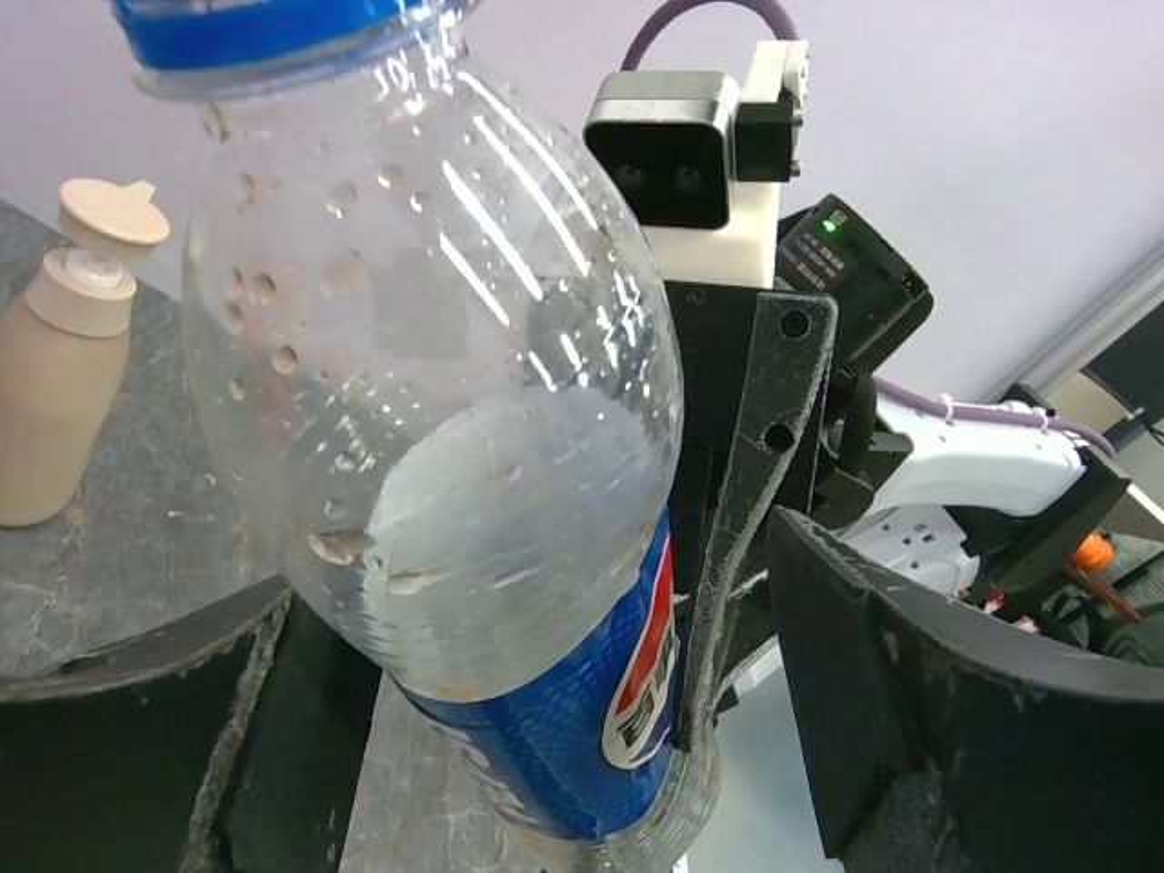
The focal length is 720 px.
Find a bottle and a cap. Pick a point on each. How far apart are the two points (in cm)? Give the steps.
Bottle: pixel (430, 335), depth ≈ 6.4 cm
Cap: pixel (175, 35), depth ≈ 5.3 cm
Gap across the image ≈ 2.7 cm
Depth gap = 6.4 - 5.3 = 1.1 cm
Total distance = sqrt(gap across the image^2 + depth gap^2) = sqrt(2.7^2 + 1.1^2) = 2.9 cm
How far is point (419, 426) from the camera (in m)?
0.067
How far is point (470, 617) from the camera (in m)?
0.082
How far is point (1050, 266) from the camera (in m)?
0.685
